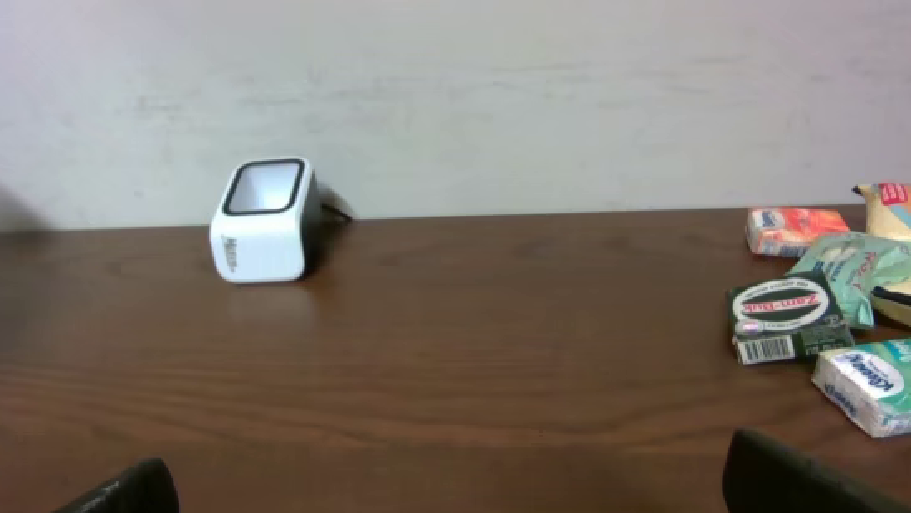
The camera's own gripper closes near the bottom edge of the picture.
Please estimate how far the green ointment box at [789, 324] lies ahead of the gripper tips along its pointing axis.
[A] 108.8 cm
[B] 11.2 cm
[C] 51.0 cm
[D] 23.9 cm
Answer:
D
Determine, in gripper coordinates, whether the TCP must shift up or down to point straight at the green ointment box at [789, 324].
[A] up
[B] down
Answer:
B
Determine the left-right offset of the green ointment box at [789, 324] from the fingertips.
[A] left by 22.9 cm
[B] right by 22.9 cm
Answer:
B
